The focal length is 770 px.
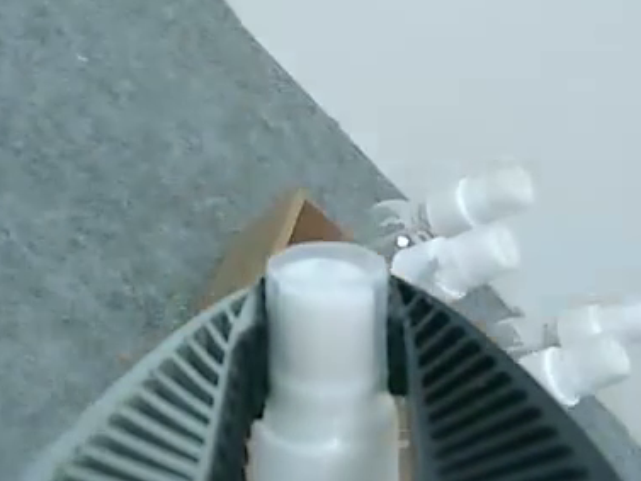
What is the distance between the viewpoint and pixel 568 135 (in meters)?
0.57

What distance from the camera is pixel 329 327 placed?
12.4 centimetres

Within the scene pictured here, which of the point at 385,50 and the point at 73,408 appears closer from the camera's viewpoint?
the point at 73,408

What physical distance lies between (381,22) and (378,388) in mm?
475

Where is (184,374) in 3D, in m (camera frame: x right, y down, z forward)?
(-0.019, 0.019, 0.110)

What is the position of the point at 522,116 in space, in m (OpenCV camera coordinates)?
(0.153, -0.094, 0.570)

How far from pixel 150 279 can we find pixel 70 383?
0.227 feet

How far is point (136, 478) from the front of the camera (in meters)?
0.09

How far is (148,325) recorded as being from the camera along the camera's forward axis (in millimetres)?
345

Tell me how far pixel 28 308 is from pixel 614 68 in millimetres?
420

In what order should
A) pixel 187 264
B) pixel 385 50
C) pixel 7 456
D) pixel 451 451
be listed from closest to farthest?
1. pixel 451 451
2. pixel 7 456
3. pixel 187 264
4. pixel 385 50

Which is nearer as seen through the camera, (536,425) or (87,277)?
(536,425)

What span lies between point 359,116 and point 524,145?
13.1cm

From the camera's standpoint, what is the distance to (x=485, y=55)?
55.5 centimetres

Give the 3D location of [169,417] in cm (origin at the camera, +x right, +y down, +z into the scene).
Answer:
(-2.0, 2.3, 10.2)

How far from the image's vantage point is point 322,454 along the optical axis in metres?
0.13

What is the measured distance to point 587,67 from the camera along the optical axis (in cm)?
53.8

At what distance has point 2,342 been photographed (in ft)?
0.96

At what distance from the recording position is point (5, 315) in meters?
0.30

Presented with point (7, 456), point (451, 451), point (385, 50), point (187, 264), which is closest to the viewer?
point (451, 451)

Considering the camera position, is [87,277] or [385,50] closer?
[87,277]

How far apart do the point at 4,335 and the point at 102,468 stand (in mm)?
220

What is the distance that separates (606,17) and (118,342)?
1.286ft
